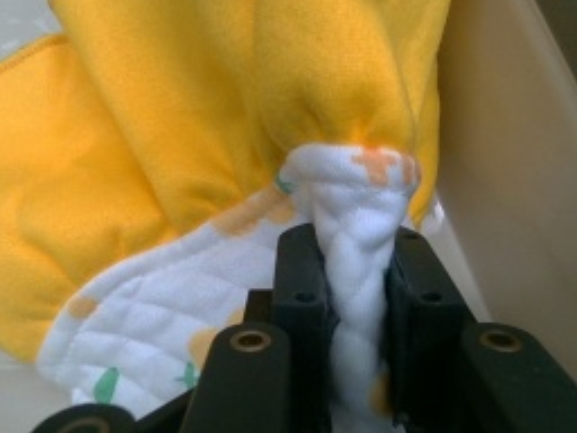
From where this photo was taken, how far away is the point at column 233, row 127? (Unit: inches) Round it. ~4 inches
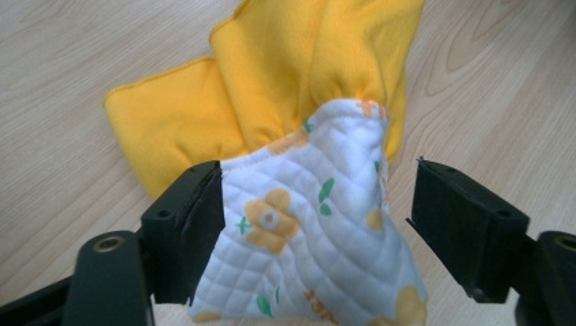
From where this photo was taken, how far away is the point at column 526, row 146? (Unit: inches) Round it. ~7 inches
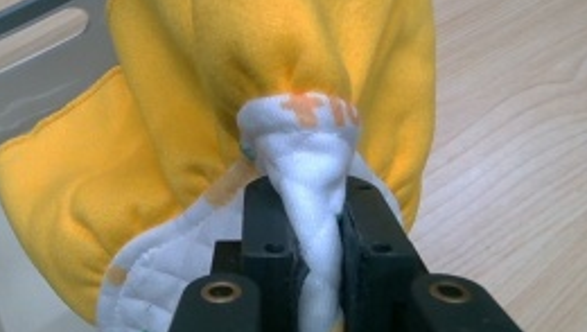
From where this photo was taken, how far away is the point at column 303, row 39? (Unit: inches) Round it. ~3 inches
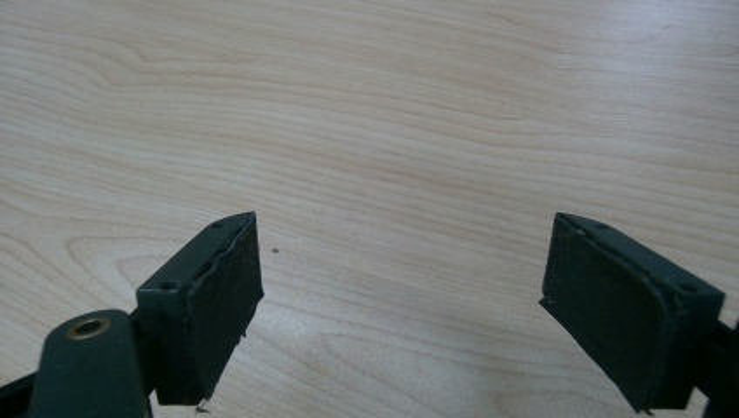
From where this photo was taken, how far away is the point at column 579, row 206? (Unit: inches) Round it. ~6 inches
